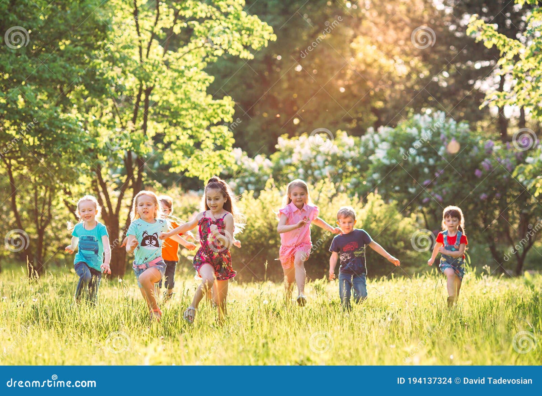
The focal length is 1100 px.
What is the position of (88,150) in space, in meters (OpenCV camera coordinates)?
(-3.39, -0.88, 20.45)

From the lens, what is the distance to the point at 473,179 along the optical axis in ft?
94.4

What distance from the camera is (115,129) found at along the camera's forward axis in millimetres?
20078

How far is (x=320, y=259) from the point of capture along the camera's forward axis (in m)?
21.4

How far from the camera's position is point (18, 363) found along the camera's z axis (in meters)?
8.50

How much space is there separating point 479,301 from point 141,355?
200 inches

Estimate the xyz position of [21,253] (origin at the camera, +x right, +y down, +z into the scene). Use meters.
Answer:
(-7.49, 1.67, 33.12)

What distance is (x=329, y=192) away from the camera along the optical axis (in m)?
26.3

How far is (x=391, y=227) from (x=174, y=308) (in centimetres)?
1186

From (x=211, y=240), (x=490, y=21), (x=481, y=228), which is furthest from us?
(x=490, y=21)

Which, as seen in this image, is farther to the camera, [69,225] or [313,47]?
[313,47]

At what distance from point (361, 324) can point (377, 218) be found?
12970mm

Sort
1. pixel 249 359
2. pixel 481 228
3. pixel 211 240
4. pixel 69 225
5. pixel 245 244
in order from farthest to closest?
1. pixel 481 228
2. pixel 245 244
3. pixel 69 225
4. pixel 211 240
5. pixel 249 359

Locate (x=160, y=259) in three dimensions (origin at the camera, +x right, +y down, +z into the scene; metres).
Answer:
(-1.16, 0.65, 11.60)

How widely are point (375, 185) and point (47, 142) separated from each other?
560 inches

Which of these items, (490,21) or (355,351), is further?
(490,21)

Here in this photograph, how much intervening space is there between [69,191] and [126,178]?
2.07 metres

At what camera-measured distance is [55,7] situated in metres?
19.6

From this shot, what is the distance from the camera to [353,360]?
8062 millimetres

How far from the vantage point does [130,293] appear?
1558 cm

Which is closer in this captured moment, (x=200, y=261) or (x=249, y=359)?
(x=249, y=359)

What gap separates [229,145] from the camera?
73.5ft

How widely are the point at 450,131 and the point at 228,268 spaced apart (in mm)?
20137
